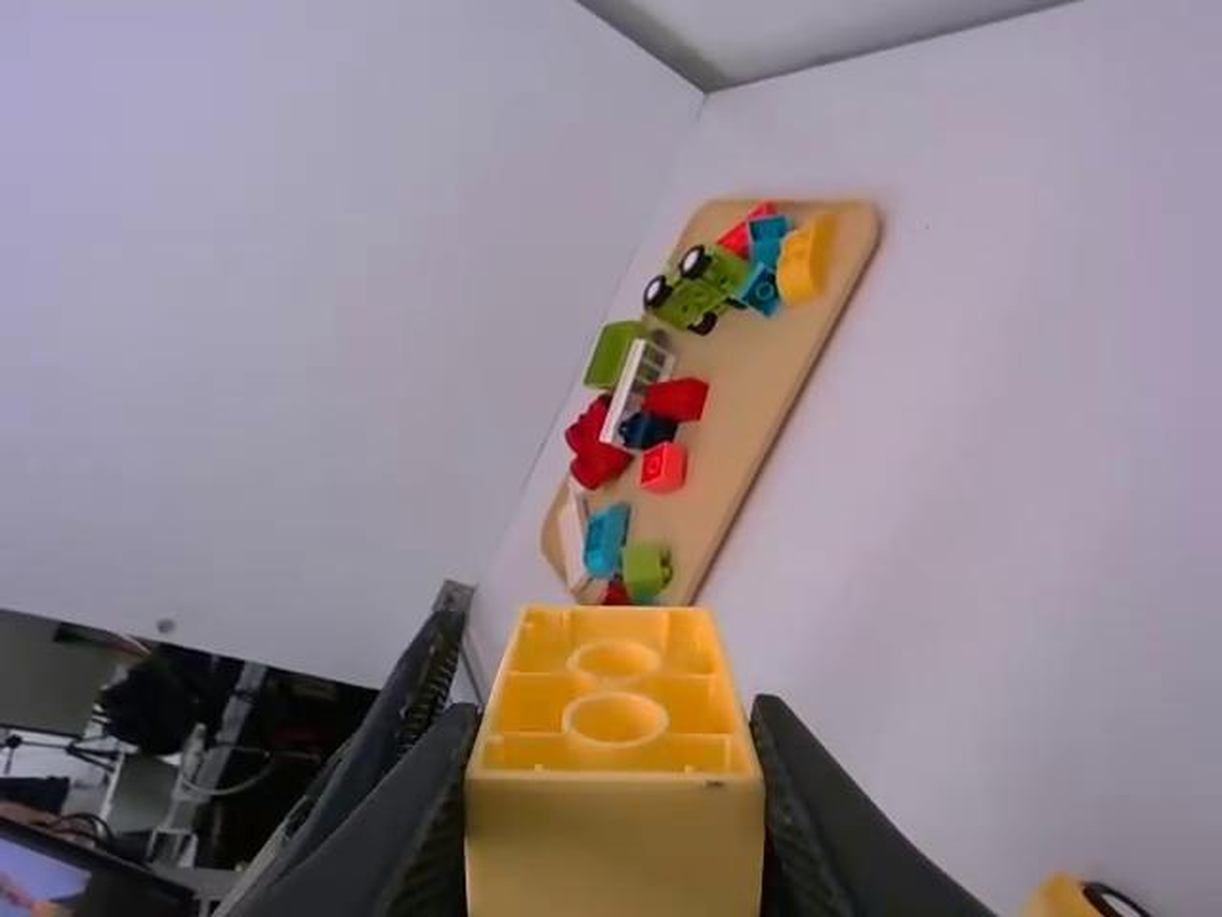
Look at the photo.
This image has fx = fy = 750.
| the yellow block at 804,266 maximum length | 5.7 centimetres |
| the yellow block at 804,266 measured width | 3.7 centimetres |
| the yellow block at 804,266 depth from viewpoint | 52.4 centimetres |
